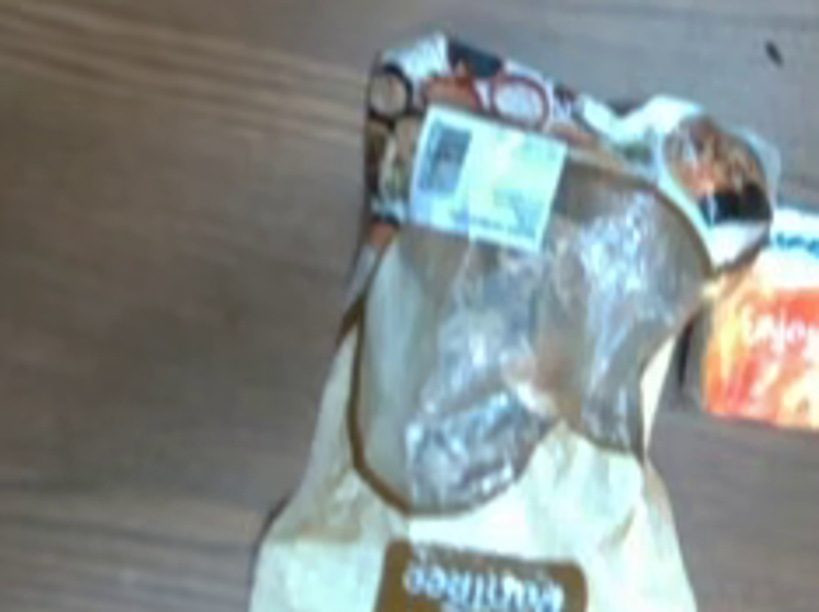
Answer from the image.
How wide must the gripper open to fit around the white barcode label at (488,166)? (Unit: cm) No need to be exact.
I'd put it at 5 centimetres.
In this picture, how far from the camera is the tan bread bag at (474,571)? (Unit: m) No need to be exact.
Approximately 0.37 metres.
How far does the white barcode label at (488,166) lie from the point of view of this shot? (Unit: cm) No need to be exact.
Roughly 38 centimetres.
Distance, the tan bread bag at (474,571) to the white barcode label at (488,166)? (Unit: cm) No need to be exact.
About 13 centimetres apart.
